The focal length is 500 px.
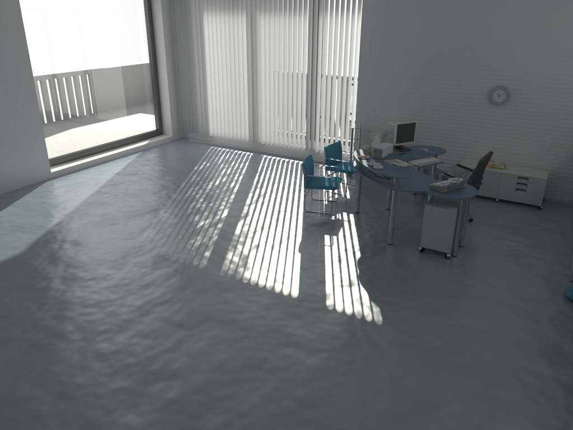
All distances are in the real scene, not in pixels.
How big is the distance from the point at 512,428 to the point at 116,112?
871cm

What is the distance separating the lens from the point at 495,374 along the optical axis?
13.0ft

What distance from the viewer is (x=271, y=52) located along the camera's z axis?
9.20 metres

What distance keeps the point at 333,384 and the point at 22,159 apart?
6.48 meters

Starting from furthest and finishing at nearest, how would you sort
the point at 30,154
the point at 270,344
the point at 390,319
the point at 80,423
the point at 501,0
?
the point at 30,154, the point at 501,0, the point at 390,319, the point at 270,344, the point at 80,423

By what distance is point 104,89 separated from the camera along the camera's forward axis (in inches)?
370

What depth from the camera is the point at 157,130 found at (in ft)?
35.2

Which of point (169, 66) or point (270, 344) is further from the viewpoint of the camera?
point (169, 66)

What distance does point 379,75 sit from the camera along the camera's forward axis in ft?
27.0

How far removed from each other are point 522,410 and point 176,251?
12.9 feet

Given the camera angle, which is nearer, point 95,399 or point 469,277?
point 95,399

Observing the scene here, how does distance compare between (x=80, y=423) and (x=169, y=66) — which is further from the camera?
(x=169, y=66)

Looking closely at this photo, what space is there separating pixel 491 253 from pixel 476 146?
8.24 feet

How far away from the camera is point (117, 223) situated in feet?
22.0

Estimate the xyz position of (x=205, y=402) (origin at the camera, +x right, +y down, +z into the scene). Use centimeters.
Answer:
(-60, 139, 368)

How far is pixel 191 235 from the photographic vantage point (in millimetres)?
6355

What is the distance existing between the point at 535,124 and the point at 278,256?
4431 mm

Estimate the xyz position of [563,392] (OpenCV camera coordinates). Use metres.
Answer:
(2.11, 1.36, 3.79)

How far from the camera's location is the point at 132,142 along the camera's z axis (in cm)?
1018

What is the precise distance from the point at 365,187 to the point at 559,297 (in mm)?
3634

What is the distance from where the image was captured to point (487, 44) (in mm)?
7274

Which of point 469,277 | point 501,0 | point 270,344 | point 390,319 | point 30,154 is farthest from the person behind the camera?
point 30,154

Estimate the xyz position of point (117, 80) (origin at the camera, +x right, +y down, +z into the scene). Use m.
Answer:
(-3.27, -2.60, 9.62)
